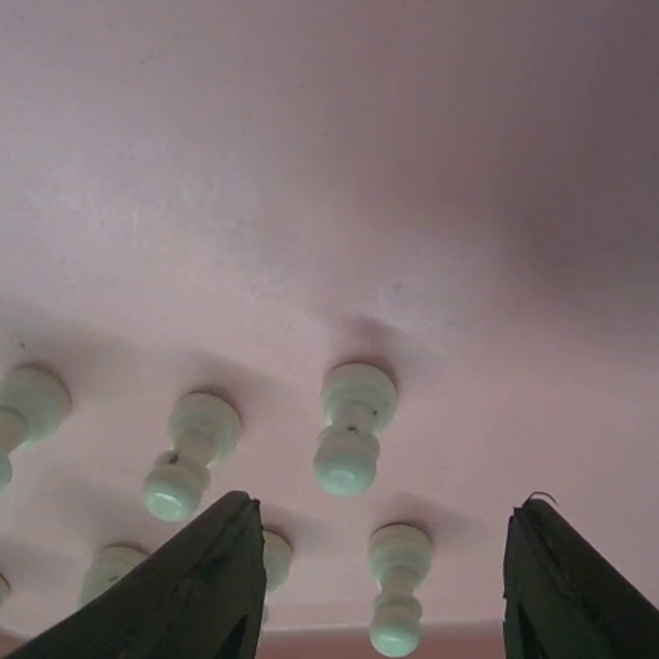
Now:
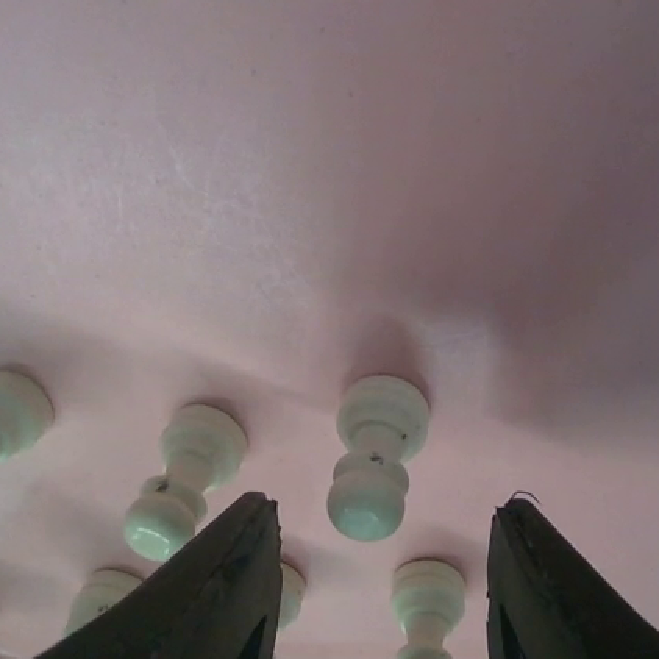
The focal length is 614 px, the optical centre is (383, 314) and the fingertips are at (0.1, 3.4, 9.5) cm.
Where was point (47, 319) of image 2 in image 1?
[68, 321]
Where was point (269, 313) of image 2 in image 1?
[261, 312]
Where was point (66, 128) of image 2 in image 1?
[90, 161]
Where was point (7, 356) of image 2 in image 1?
[31, 355]
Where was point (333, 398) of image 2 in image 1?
[315, 383]
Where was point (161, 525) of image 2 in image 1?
[175, 490]
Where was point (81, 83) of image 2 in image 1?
[105, 125]
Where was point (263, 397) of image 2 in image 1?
[255, 384]
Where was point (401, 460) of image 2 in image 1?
[373, 432]
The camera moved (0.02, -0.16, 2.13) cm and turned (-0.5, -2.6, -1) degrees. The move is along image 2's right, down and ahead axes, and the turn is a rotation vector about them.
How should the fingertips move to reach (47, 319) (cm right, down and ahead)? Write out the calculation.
Match in image 1: (68, 321)
Lens distortion: small
With the camera's turn undone = (68, 321) rotated by (0.5, 2.6, 1) degrees = (102, 310)
Disparity in x = 102 − 47 = 55 px
Pixels from centre = 102 − 383 = -281 px
Depth = (focal length × move right − pixels from centre × move ahead) ÷ disparity = (614 × 0.02 − (-281) × 2.13) ÷ 55 = (12.28 − (-598.53)) ÷ 55 = 610.81 ÷ 55 = 11.1 cm
Right of the camera = (x − centre x) × depth ÷ focal length = (47 − 383) × 11.1 ÷ 614 = -6.1 cm
Down from the camera = (y − centre y) × depth ÷ focal length = (319 − 314) × 11.1 ÷ 614 = 0.1 cm
Offset = (right, down, depth) − fingertips = (-6.1, 0.1, 11.1) − (0.1, 3.4, 9.5) = (-6.2, -3.3, 1.6) cm
Would the fingertips close on that exact spot? no
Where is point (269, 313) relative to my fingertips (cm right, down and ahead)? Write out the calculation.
Match in image 1: (261, 312)
Lens distortion: small
With the camera's turn undone = (261, 312) rotated by (0.5, 2.6, 1) degrees = (290, 305)
Disparity in x = 290 − 269 = 21 px
Pixels from centre = 290 − 383 = -93 px
Depth = (focal length × move right − pixels from centre × move ahead) ÷ disparity = (614 × 0.02 − (-93) × 2.13) ÷ 21 = (12.28 − (-198.09)) ÷ 21 = 210.37 ÷ 21 = 10.0 cm
Right of the camera = (x − centre x) × depth ÷ focal length = (269 − 383) × 10.0 ÷ 614 = -1.9 cm
Down from the camera = (y − centre y) × depth ÷ focal length = (313 − 314) × 10.0 ÷ 614 = 0.0 cm
Offset = (right, down, depth) − fingertips = (-1.9, 0.0, 10.0) − (0.1, 3.4, 9.5) = (-2.0, -3.4, 0.5) cm
Would the fingertips close on that exact spot? no
